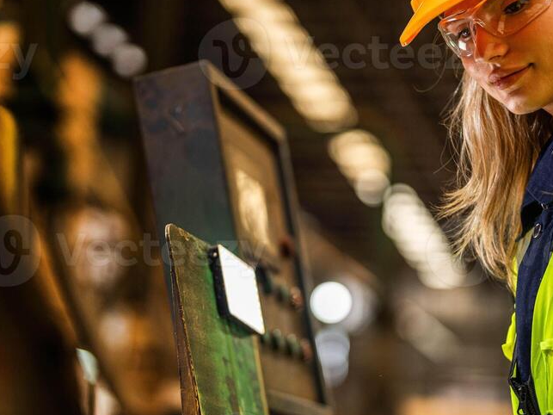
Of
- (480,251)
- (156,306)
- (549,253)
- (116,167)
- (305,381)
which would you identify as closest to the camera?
(549,253)

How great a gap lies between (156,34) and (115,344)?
7.71ft

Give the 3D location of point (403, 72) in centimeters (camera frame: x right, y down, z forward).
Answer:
(138, -145, 1185)

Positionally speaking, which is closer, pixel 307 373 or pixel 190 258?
pixel 190 258

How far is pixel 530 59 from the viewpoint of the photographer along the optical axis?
1.84 meters

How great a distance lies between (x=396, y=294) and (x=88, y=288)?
9747 mm

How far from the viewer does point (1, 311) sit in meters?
1.01

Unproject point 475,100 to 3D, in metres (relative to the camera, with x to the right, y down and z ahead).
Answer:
(0.40, -0.21, 2.20)

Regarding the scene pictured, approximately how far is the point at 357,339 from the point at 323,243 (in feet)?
11.1

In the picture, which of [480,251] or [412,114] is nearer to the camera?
[480,251]

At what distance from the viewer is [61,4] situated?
6.09 m

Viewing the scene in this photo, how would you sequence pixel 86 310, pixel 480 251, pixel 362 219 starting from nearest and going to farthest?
pixel 480 251 → pixel 86 310 → pixel 362 219

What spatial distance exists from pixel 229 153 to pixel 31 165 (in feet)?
8.68

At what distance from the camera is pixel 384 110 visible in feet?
43.0

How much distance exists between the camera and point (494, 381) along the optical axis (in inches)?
954

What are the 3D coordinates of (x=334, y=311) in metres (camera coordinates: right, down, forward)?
(1.13, 2.00, 20.84)

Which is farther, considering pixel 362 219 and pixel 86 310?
pixel 362 219

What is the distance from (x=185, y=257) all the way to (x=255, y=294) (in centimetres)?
40

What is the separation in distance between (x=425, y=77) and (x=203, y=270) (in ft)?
33.5

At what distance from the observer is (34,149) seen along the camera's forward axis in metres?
5.08

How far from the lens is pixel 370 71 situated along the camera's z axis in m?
11.7

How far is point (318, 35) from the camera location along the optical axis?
10665 millimetres

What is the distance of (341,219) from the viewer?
60.9ft
